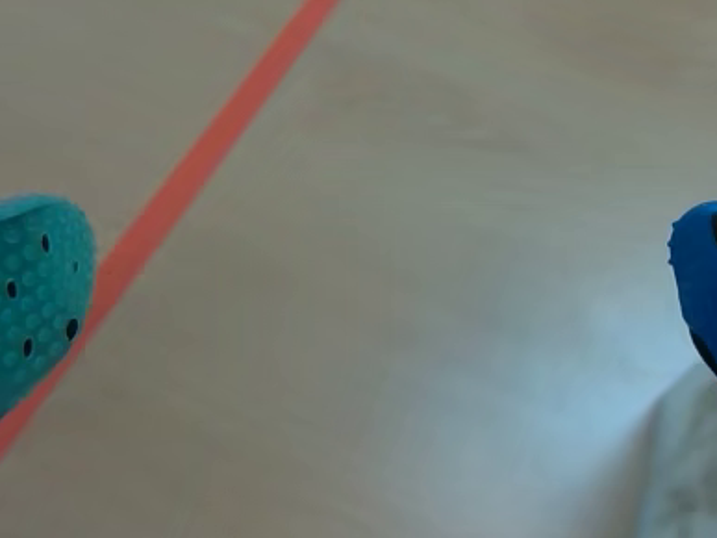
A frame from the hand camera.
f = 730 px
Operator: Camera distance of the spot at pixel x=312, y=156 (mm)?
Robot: around 417 millimetres
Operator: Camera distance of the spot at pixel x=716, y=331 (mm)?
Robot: around 99 millimetres
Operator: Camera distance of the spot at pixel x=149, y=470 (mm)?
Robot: around 334 millimetres
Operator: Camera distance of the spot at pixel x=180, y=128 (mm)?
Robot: around 429 millimetres
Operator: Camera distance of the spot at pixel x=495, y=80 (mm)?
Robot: around 446 millimetres
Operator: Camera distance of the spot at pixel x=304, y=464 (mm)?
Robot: around 334 millimetres
